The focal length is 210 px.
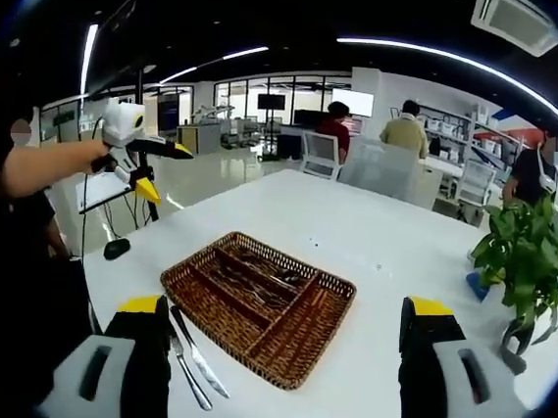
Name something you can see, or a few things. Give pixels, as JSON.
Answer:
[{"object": "plant", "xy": [526, 263]}]

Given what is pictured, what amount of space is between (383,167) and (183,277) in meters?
1.103

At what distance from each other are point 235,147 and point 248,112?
132.4 cm

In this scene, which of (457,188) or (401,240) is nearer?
(401,240)

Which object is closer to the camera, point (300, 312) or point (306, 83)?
point (300, 312)

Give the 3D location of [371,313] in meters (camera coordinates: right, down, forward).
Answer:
(0.199, 0.228, 0.375)

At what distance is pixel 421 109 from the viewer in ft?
11.484

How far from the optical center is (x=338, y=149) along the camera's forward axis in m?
2.085

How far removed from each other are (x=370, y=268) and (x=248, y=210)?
477mm

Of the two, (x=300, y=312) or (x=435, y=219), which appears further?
(x=435, y=219)

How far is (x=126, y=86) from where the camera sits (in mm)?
4383

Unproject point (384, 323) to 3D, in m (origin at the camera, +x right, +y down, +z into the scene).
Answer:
(0.224, 0.244, 0.348)

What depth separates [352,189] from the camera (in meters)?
1.028

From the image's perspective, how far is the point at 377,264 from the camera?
51.8 cm

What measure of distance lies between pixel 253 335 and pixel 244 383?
0.326 feet

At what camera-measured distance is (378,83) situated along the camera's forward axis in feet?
12.941

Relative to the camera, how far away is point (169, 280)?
1.321 feet

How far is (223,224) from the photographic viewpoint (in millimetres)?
676
